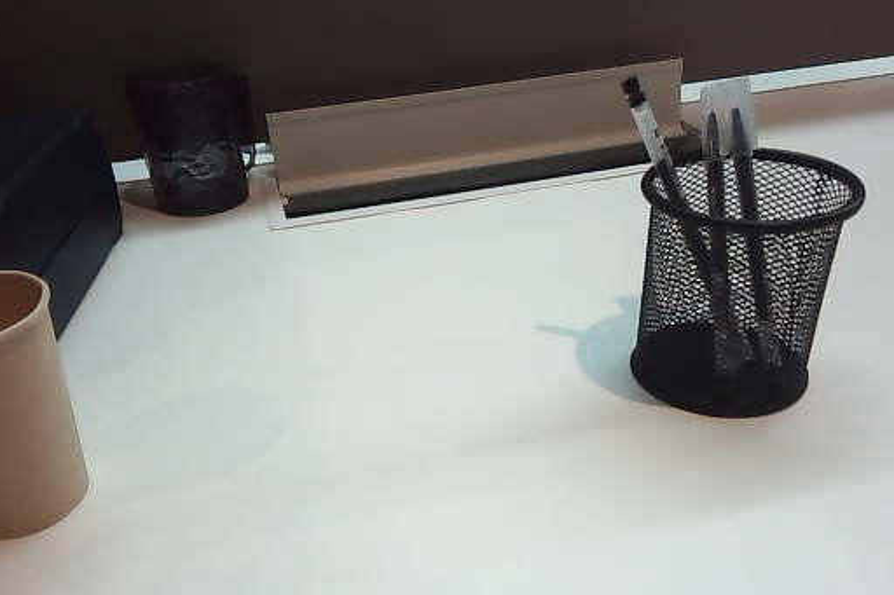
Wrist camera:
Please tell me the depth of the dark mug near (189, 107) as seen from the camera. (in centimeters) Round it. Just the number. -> 59
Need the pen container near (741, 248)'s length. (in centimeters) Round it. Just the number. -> 12
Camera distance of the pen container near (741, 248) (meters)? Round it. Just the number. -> 0.32
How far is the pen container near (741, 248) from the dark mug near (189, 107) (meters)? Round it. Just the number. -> 0.43
